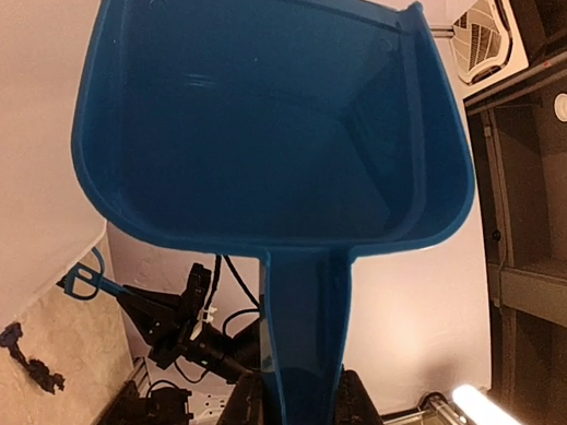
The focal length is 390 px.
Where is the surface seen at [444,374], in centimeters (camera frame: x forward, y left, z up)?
(94.8, -44.2, -45.4)

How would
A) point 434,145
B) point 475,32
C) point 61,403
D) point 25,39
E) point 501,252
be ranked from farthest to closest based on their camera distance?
point 501,252 → point 475,32 → point 61,403 → point 25,39 → point 434,145

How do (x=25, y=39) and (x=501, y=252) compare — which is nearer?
(x=25, y=39)

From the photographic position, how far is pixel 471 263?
3.127 ft

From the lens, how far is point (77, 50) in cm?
16.3

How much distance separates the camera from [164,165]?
108mm

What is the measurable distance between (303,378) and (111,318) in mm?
785

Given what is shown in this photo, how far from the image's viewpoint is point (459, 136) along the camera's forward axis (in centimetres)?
11.6

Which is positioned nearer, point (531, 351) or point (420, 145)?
point (420, 145)

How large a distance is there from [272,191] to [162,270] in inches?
33.58

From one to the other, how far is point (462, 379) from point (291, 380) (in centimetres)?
109.8

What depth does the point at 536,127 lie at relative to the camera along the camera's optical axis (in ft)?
8.988

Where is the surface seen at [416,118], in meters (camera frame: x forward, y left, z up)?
(0.133, -0.049, 0.034)

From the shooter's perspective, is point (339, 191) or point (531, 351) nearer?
point (339, 191)

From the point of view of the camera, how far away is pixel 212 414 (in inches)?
26.28

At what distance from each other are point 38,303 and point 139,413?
0.313 meters

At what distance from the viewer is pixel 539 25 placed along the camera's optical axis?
1.974 m

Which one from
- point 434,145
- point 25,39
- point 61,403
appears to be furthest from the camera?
point 61,403

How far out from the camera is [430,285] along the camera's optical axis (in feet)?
3.096

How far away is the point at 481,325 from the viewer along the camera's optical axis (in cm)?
95.7

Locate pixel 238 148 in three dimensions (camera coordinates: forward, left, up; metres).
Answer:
(0.116, 0.014, 0.020)

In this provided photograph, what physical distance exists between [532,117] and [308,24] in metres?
3.545

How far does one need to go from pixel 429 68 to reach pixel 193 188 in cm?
9.7
